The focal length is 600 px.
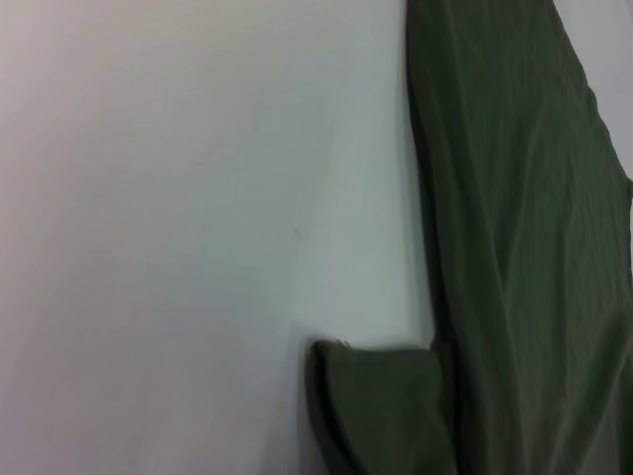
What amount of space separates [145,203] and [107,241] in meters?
0.01

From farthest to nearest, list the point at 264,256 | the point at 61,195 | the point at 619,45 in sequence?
the point at 619,45 → the point at 264,256 → the point at 61,195

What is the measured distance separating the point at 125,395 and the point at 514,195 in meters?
0.30

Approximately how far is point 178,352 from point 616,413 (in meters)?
0.46

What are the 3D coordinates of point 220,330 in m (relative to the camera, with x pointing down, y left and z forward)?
(0.024, 0.024, 0.164)

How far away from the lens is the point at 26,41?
13.0 cm

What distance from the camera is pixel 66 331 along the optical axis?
12.8 centimetres

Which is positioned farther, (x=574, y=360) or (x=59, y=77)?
(x=574, y=360)

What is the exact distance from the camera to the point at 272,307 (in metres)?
0.18

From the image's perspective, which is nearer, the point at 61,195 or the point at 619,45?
the point at 61,195

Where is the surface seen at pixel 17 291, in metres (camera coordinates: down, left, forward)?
(0.010, 0.058, 0.121)

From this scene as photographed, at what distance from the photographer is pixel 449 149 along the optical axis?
274 millimetres

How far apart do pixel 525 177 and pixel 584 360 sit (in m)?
0.15

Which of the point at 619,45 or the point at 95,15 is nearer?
the point at 95,15

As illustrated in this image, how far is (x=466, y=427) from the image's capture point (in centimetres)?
24.5

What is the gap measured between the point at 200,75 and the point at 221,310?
67 mm

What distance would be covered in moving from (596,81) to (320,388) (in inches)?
23.32

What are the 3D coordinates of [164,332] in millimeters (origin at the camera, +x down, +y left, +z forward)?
(22, 36, 149)

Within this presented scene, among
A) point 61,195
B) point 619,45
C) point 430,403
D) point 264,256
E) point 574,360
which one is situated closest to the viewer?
point 61,195

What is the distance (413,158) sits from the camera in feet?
0.91

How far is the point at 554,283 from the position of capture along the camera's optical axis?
16.33 inches

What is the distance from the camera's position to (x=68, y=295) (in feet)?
0.43

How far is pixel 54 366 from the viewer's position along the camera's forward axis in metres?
0.12
